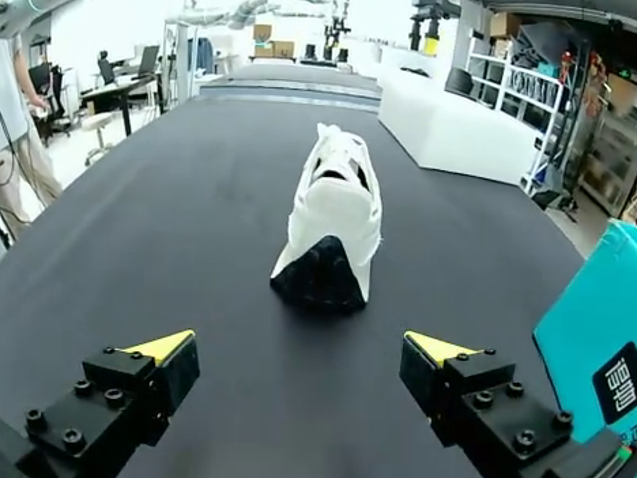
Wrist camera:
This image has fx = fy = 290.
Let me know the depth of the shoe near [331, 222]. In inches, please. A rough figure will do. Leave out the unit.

8

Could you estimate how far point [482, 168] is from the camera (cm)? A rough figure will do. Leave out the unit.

56

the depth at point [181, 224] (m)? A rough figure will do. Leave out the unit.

0.32

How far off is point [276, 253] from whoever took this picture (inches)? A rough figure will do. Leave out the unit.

12

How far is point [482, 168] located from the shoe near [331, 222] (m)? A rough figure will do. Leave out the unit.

0.52

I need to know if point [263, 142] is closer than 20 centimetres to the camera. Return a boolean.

False

